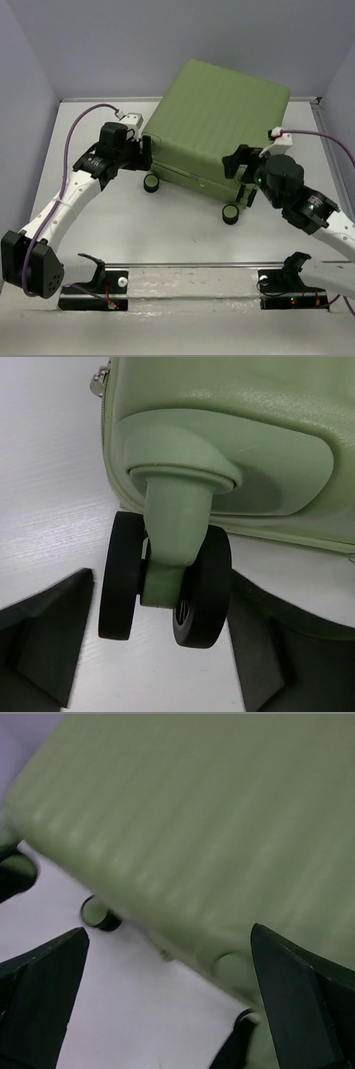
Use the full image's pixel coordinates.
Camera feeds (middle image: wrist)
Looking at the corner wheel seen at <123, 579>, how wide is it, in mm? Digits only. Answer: 13
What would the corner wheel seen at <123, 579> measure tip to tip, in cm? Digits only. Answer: 5
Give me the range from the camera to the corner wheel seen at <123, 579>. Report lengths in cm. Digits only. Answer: 11
